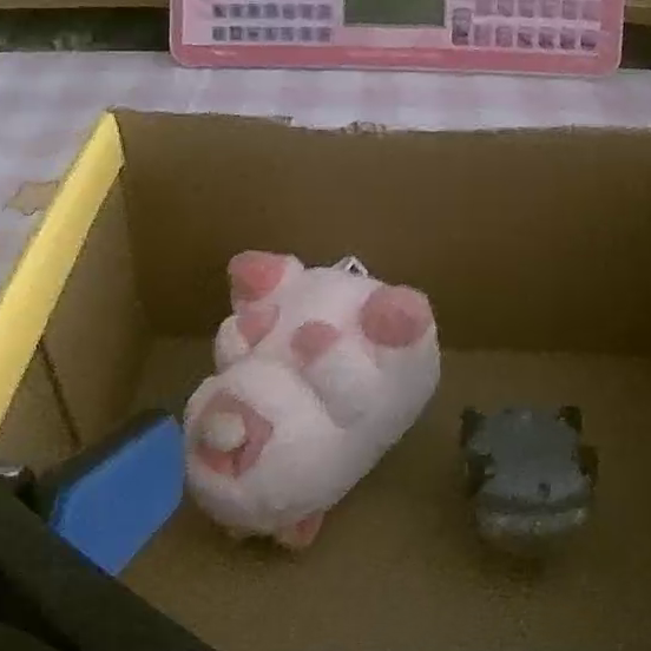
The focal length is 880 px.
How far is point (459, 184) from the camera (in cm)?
33.5
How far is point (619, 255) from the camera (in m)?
0.35
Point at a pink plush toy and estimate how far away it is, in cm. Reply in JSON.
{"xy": [328, 359], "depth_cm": 28.8}
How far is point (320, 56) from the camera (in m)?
0.60
